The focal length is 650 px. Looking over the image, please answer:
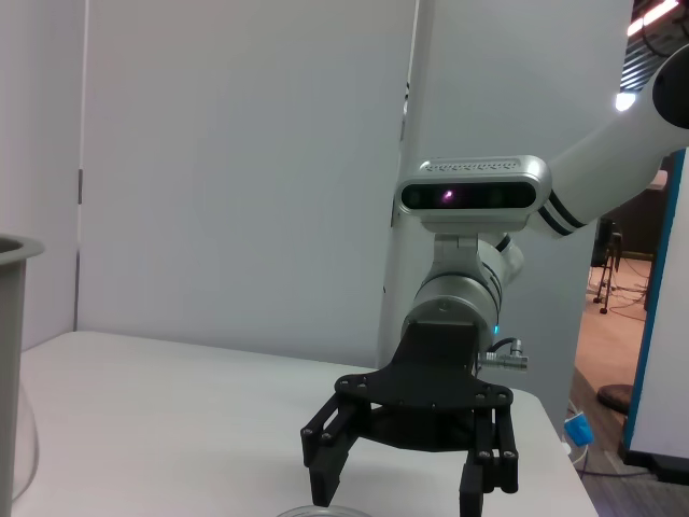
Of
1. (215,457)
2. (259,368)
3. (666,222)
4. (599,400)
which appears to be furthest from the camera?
(599,400)

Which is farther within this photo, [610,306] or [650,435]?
[610,306]

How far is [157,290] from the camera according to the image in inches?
33.60

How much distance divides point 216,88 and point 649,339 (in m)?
1.690

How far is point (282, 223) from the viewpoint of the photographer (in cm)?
83.8

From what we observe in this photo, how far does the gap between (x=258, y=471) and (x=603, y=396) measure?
99.42 inches

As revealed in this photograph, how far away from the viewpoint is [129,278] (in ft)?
2.796

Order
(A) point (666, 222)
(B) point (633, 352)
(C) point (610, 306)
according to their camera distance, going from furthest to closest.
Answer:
(C) point (610, 306)
(B) point (633, 352)
(A) point (666, 222)

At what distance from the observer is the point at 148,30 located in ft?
2.658

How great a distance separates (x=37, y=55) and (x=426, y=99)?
17.74 inches

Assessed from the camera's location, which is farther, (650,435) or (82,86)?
(650,435)

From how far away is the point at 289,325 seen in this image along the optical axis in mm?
856

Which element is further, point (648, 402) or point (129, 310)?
point (648, 402)

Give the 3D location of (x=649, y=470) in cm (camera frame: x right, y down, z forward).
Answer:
(98.0, 65.3, 208.5)

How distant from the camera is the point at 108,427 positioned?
57.7cm

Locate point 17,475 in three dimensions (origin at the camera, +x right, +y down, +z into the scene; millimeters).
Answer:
(-228, 151, 471)

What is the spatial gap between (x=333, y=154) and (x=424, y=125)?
0.120 metres

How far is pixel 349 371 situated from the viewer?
796 millimetres

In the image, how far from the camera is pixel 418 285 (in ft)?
2.779

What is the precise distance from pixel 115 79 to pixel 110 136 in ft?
0.230

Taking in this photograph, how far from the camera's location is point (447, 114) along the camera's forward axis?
2.691 ft

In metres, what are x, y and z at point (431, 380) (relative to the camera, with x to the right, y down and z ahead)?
(0.051, 0.065, 0.364)

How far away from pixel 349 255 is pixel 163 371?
269 millimetres
